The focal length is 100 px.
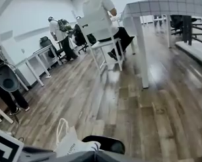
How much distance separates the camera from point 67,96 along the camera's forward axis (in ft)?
4.452

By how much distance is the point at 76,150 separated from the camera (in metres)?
0.245

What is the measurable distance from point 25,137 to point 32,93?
4.537 feet

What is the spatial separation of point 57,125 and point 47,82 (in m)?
1.621

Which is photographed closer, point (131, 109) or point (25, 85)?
point (131, 109)

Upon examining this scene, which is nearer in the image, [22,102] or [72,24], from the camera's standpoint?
[22,102]

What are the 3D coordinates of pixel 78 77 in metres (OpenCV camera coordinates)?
(-0.406, -0.065, 1.773)

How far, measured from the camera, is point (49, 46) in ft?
9.022

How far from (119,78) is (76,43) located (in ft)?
9.030

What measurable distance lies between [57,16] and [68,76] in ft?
11.479

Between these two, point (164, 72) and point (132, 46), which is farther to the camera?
point (132, 46)

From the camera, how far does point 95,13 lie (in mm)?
1092

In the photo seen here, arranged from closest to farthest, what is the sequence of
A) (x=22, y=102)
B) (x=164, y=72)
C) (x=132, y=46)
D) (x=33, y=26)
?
1. (x=164, y=72)
2. (x=22, y=102)
3. (x=132, y=46)
4. (x=33, y=26)

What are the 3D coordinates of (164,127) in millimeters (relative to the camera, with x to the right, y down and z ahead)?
(445, 299, 574)

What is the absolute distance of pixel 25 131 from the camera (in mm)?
990

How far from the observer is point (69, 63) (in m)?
2.984

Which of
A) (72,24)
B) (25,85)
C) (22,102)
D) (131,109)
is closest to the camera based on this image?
(131,109)

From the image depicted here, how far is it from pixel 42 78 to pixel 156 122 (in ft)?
10.104

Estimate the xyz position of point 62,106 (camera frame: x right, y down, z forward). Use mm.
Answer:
(-492, 317, 1180)

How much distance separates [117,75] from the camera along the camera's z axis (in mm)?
1387

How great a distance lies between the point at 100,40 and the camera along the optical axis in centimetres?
148.0

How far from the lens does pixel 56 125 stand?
3.047 feet

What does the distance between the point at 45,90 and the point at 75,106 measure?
1.171 metres
